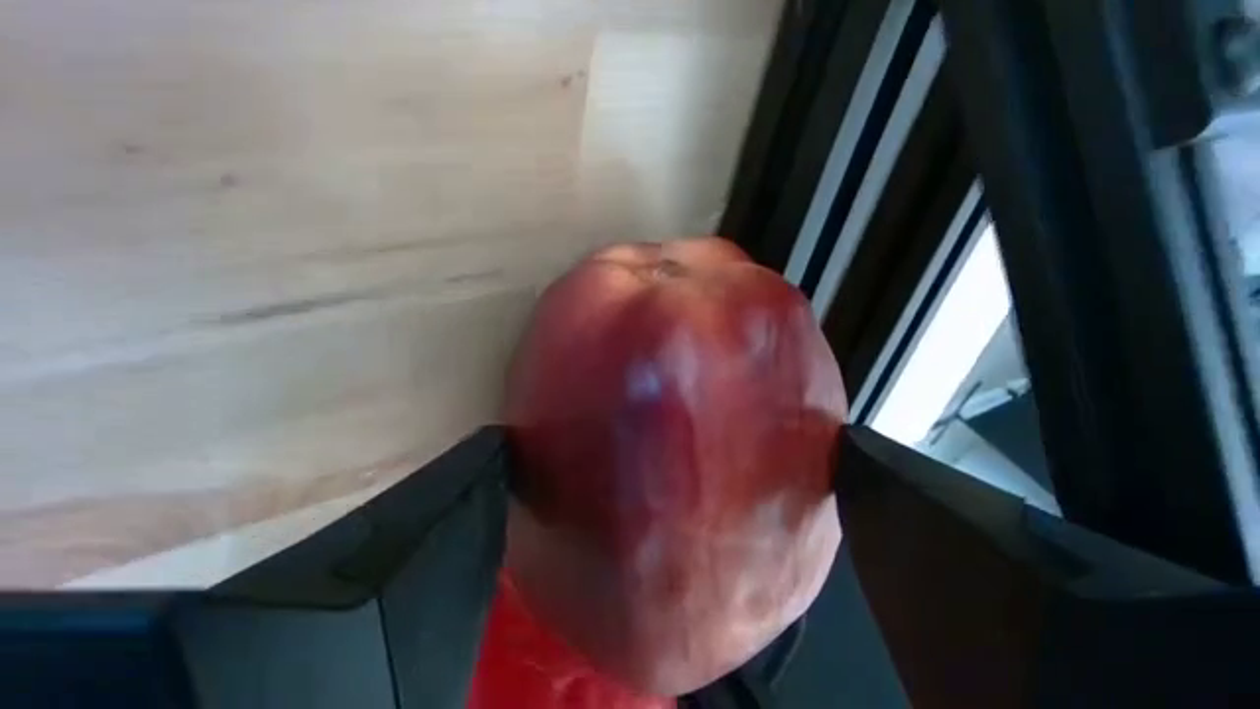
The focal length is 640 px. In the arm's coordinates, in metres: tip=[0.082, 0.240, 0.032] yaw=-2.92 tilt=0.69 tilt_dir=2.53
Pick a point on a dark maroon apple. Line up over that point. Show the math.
Dark maroon apple: pixel (676, 414)
Going straight down, the gripper lands at: (688, 465)
Offset right in the image ~ -0.005 m
Offset up in the image ~ 0.021 m
Image right, in the arm's axes = (cos(yaw), sin(yaw)) = (cos(-2.92), sin(-2.92)) = (-0.976, -0.220)
Image up, in the arm's axes = (-sin(yaw), cos(yaw)) = (0.220, -0.976)
Move = offset right * image right + offset up * image up = -0.005 * (-0.976, -0.220) + 0.021 * (0.220, -0.976) = (0.009, -0.019) m
Goal = tip + move = (0.082, 0.240) + (0.009, -0.019) = (0.091, 0.221) m
Length of the move = sqrt(0.009**2 + (-0.019)**2) = 0.021 m
Lined up already (within 0.02 m)? 0.021 >= 0.02, so no
